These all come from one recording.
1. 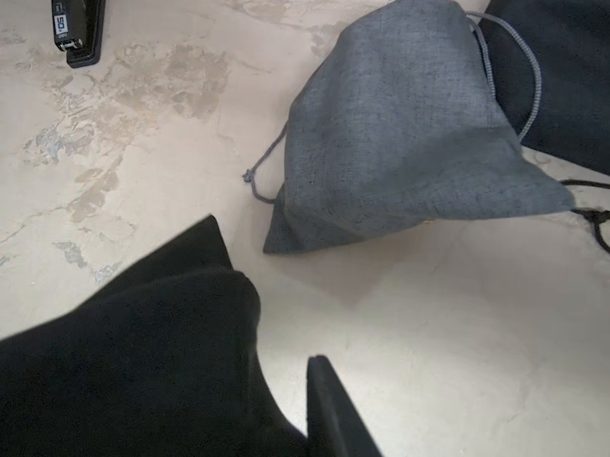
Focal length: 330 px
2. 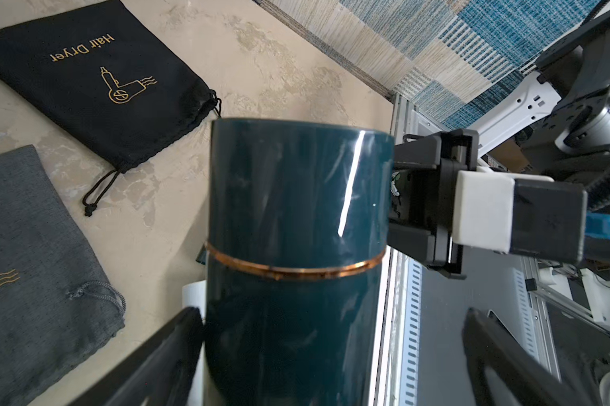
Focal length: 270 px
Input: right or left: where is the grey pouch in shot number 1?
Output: Right
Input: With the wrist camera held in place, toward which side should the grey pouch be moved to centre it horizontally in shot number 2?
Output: Right
